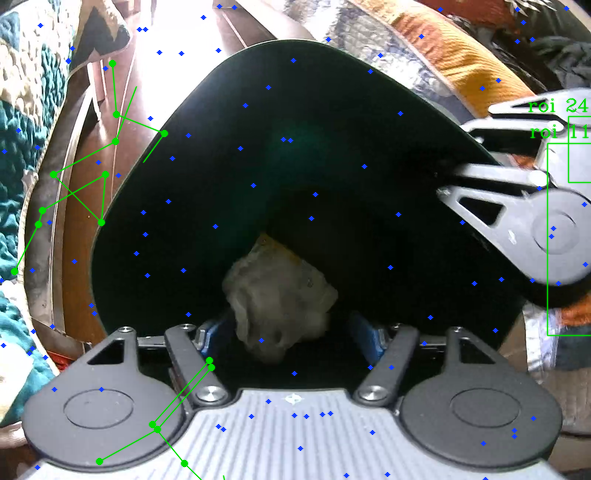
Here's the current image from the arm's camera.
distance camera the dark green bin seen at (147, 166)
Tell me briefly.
Maybe 13.2 cm.
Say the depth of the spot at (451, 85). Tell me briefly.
22.1 cm.
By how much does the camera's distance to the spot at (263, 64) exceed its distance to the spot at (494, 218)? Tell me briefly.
Estimated 4.4 cm.
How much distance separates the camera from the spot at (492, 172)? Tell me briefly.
About 9.3 cm.
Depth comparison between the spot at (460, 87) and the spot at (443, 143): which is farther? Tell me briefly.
It's the spot at (460, 87).
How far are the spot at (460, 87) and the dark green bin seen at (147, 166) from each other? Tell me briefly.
29.4 cm or so.
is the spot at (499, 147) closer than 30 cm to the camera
Yes
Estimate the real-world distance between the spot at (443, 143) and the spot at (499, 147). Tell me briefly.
approx 3.3 cm
